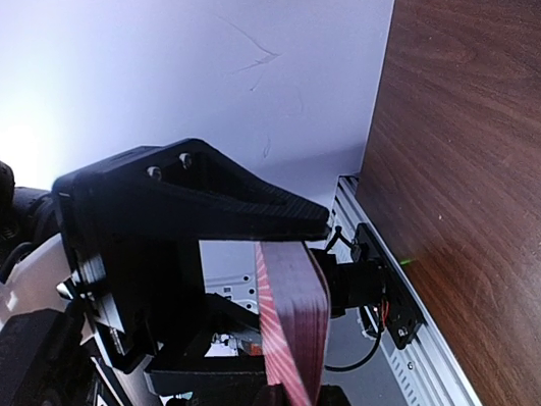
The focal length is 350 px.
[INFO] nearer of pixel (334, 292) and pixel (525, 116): Pixel (525, 116).
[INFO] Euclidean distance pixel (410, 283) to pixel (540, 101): 26.8 centimeters.
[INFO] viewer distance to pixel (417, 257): 38.4 centimeters.
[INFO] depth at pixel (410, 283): 39.6 centimeters.
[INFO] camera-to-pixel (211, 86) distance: 49.5 centimeters.
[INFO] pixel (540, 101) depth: 19.9 centimeters.
